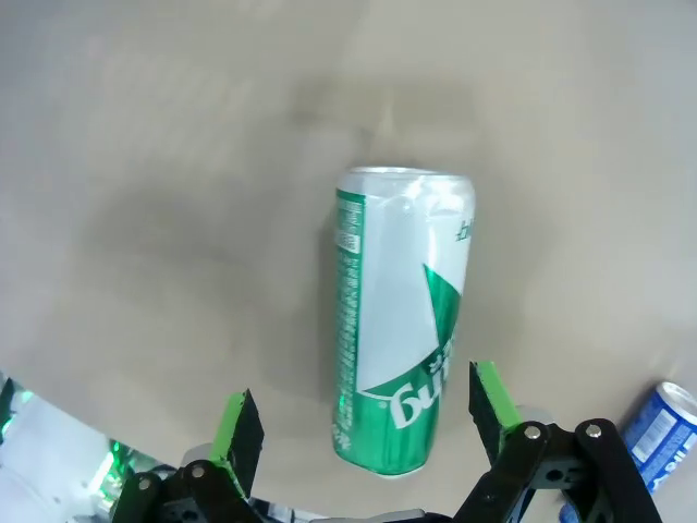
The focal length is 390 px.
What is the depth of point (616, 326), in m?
0.20
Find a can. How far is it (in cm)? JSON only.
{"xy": [402, 328], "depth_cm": 14.8}
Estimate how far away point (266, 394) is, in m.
0.22
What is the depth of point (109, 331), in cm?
20.8
